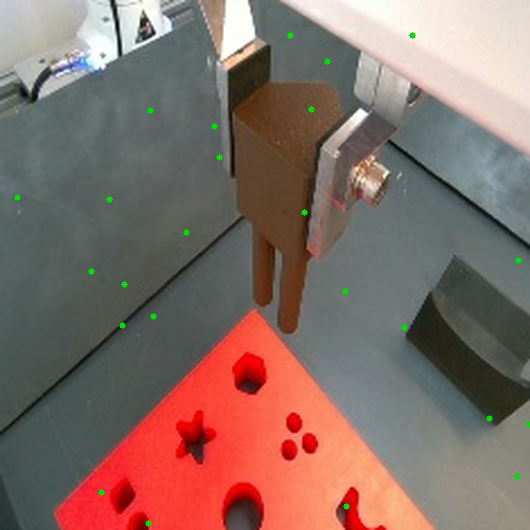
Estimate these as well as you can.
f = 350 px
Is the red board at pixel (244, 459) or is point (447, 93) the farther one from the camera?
The red board at pixel (244, 459).
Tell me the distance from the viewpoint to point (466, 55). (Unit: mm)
63 mm.
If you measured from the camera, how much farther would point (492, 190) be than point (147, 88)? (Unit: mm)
110 mm.
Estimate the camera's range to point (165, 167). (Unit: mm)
450 mm.
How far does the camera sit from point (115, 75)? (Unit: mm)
410 mm.
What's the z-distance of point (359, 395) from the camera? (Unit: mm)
406 mm.
